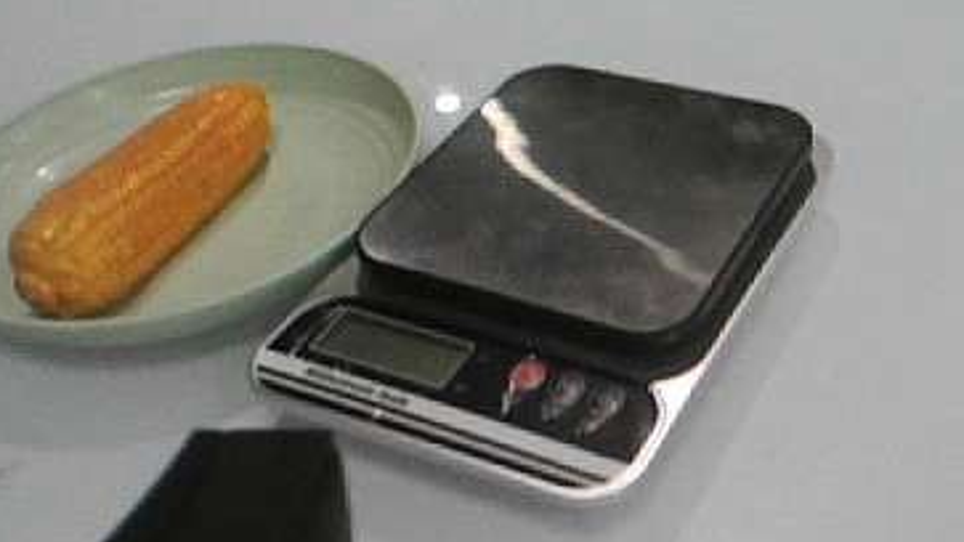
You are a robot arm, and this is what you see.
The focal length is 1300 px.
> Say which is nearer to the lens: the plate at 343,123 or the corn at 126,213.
The corn is closer to the camera.
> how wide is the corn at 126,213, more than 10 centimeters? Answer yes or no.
No.
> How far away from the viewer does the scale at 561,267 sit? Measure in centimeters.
Looks like 44.9 centimeters.
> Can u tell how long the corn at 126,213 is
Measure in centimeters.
It measures roughly 13.1 centimeters.
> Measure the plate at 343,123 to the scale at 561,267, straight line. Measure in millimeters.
187 millimeters
